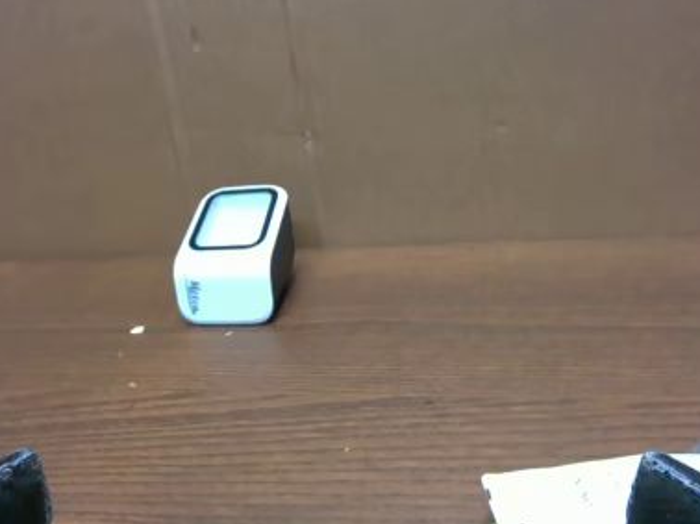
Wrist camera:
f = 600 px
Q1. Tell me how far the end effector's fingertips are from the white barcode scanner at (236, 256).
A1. 43 centimetres

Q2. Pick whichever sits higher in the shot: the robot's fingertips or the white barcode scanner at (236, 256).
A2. the white barcode scanner at (236, 256)

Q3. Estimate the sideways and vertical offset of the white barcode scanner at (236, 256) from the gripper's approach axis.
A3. left by 9 centimetres / down by 14 centimetres

